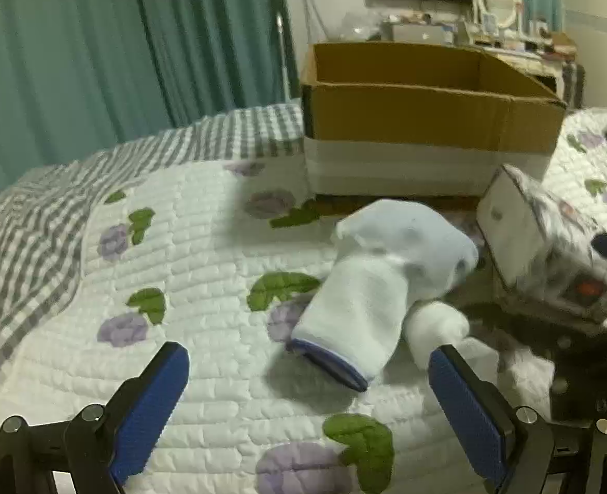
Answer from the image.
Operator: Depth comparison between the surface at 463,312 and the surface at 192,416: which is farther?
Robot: the surface at 463,312
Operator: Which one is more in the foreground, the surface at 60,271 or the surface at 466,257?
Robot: the surface at 466,257
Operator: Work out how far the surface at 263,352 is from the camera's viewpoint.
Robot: about 18.4 centimeters
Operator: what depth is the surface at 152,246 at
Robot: about 26.2 centimeters
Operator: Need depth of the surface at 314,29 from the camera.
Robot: about 169.6 centimeters
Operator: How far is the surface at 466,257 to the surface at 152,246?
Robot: about 24.6 centimeters
